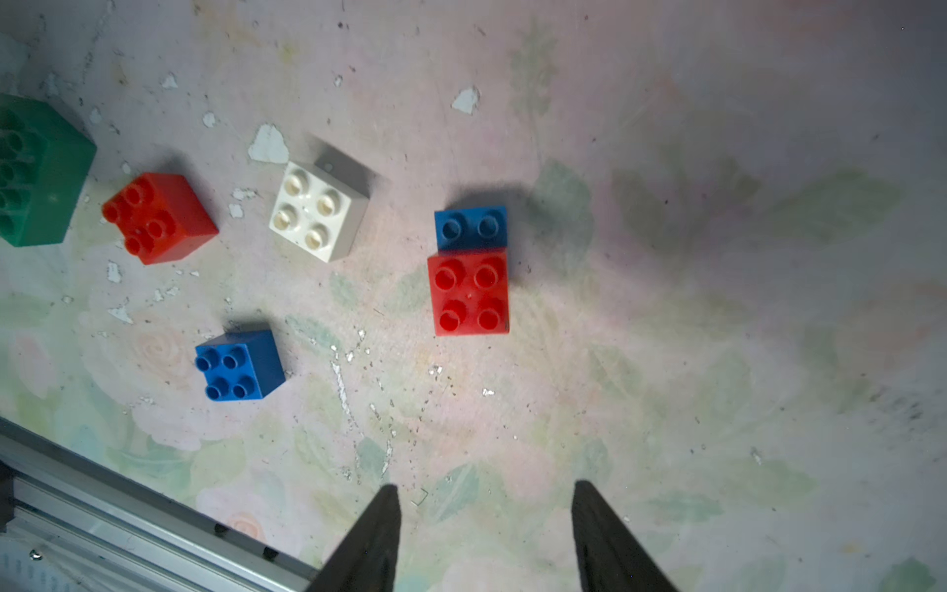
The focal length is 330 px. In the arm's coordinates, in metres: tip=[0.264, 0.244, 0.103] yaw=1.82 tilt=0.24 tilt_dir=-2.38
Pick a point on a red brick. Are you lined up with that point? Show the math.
Red brick: at (470, 292)
Going straight down, the gripper lands at: (497, 356)
Gap right in the image ≈ -0.009 m
Gap up in the image ≈ 0.043 m
Image right, in the arm's axes = (cos(yaw), sin(yaw)) = (cos(1.82), sin(1.82)) = (-0.247, 0.969)
Image up, in the arm's axes = (-sin(yaw), cos(yaw)) = (-0.969, -0.247)
Move = gap right * image right + gap up * image up = -0.009 * (-0.247, 0.969) + 0.043 * (-0.969, -0.247) = (-0.039, -0.019) m
Target = tip + move = (0.264, 0.244) + (-0.039, -0.019) = (0.225, 0.225) m
Distance to move = sqrt((-0.039)^2 + (-0.019)^2) = 0.043 m
Lined up (within 0.02 m)? 0.043 >= 0.02, so no
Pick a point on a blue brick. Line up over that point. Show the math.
Blue brick: at (470, 228)
Going straight down, the gripper lands at: (497, 356)
Gap right in the image ≈ -0.011 m
Gap up in the image ≈ 0.066 m
Image right, in the arm's axes = (cos(yaw), sin(yaw)) = (cos(1.82), sin(1.82)) = (-0.247, 0.969)
Image up, in the arm's axes = (-sin(yaw), cos(yaw)) = (-0.969, -0.247)
Move = gap right * image right + gap up * image up = -0.011 * (-0.247, 0.969) + 0.066 * (-0.969, -0.247) = (-0.061, -0.027) m
Target = tip + move = (0.264, 0.244) + (-0.061, -0.027) = (0.203, 0.217) m
Distance to move = sqrt((-0.061)^2 + (-0.027)^2) = 0.067 m
Lined up to begin with (within 0.02 m)? 0.067 >= 0.02, so no
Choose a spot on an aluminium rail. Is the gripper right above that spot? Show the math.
Aluminium rail: at (128, 507)
Going straight down, the gripper lands at: (497, 356)
Gap right in the image ≈ -0.277 m
Gap up in the image ≈ -0.131 m
Image right, in the arm's axes = (cos(yaw), sin(yaw)) = (cos(1.82), sin(1.82)) = (-0.247, 0.969)
Image up, in the arm's axes = (-sin(yaw), cos(yaw)) = (-0.969, -0.247)
Move = gap right * image right + gap up * image up = -0.277 * (-0.247, 0.969) + (-0.131) * (-0.969, -0.247) = (0.195, -0.236) m
Target = tip + move = (0.264, 0.244) + (0.195, -0.236) = (0.459, 0.008) m
Distance to move = sqrt(0.195^2 + (-0.236)^2) = 0.306 m
Lined up (within 0.02 m)? 0.306 >= 0.02, so no
